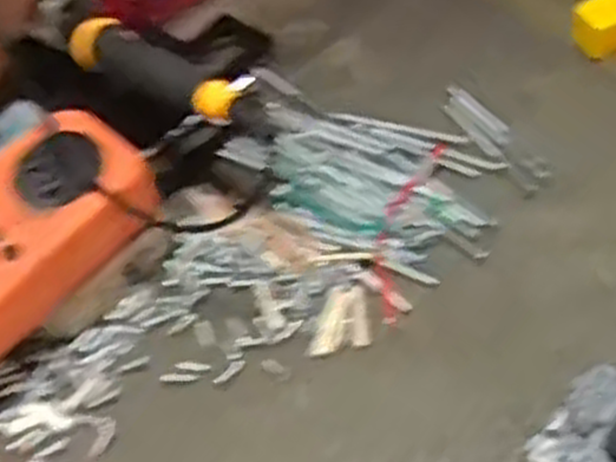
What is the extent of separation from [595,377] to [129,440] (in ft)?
0.673

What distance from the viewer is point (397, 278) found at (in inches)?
17.42

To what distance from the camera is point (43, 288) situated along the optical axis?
0.403 m

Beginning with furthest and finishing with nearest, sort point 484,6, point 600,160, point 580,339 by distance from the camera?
point 484,6
point 600,160
point 580,339

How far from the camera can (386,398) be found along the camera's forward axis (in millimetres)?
411

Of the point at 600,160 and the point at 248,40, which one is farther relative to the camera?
the point at 248,40

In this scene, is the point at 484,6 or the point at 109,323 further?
the point at 484,6

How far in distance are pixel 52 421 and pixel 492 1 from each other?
0.326 metres

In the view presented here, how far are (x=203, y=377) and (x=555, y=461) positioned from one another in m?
0.160

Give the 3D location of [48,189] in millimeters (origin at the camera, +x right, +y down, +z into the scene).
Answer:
(-110, -17, 419)

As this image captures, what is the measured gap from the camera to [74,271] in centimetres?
40.6

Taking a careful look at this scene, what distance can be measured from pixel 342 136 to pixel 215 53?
10.6cm

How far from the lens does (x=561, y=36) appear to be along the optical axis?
51.3cm

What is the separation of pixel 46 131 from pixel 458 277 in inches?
7.77

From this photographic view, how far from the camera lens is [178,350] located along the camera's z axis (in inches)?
17.25

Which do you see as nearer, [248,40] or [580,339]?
[580,339]

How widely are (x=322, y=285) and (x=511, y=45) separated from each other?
0.592 ft

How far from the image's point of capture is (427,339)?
42.6 cm

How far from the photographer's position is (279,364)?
16.80 inches

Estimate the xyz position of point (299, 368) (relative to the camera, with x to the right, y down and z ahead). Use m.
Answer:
(-0.004, 0.062, 0.426)

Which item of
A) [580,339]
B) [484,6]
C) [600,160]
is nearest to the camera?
[580,339]

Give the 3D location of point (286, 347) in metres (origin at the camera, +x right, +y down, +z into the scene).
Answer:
(-0.009, 0.054, 0.431)

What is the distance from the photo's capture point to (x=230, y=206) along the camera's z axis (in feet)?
1.574
